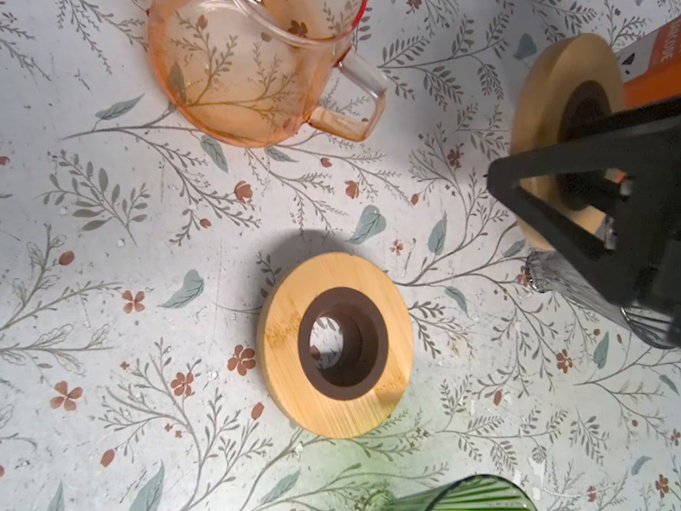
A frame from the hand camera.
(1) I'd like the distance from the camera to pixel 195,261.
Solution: 23.8 cm
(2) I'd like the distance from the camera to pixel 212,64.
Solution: 26.0 cm
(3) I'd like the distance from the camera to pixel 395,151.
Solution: 32.6 cm
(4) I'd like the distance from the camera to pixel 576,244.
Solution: 20.7 cm
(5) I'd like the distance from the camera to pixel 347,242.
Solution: 29.4 cm
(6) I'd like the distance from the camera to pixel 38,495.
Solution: 18.1 cm
